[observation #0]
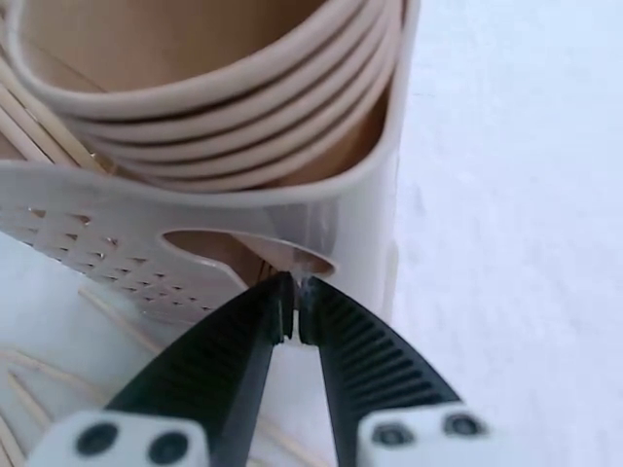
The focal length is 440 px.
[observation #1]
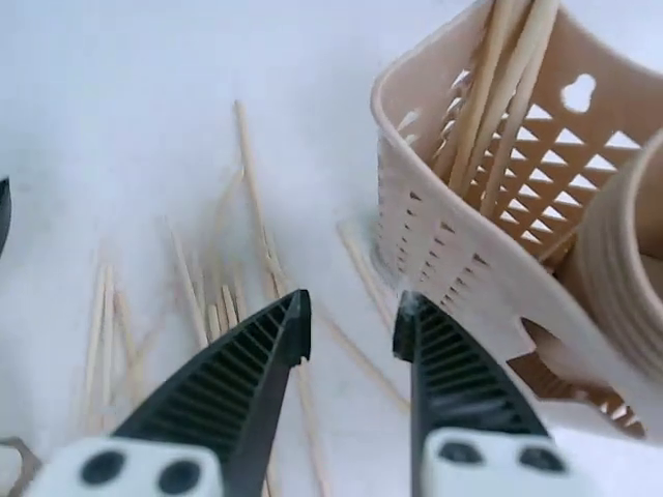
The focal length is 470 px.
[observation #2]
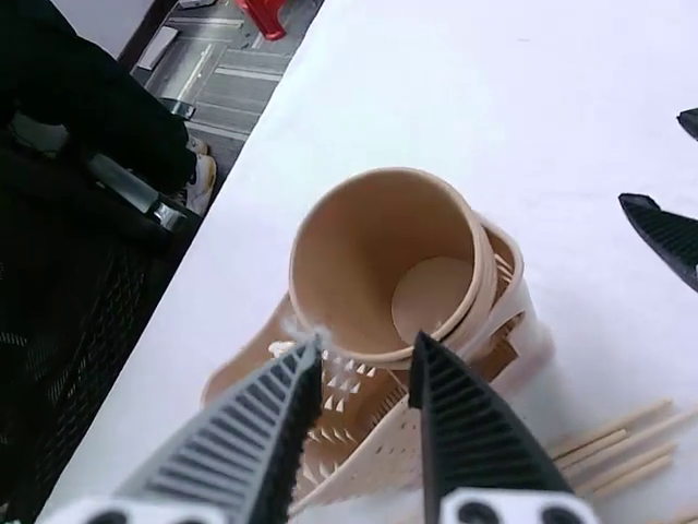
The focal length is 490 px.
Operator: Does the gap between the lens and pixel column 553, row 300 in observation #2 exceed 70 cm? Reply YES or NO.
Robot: NO
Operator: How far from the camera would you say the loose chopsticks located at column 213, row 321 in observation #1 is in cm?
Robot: 28.6
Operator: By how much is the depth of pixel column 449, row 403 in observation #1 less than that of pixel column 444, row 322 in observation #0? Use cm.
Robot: 13.0
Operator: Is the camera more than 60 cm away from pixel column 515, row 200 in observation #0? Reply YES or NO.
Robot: NO
